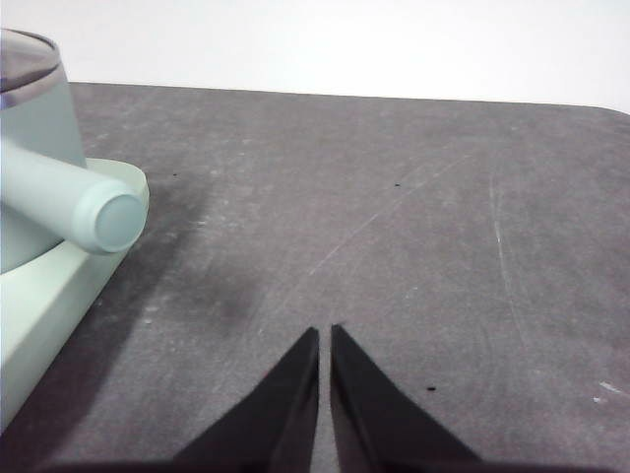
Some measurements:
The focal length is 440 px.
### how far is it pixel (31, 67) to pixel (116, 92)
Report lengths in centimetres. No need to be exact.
46 centimetres

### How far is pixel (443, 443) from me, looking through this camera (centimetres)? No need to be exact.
I'd estimate 7 centimetres.

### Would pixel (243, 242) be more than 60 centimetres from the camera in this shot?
nope

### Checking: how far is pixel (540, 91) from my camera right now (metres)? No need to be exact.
Roughly 0.65 metres.

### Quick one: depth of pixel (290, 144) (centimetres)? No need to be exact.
The camera is 52 centimetres from pixel (290, 144).

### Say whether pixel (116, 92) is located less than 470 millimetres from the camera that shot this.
nope

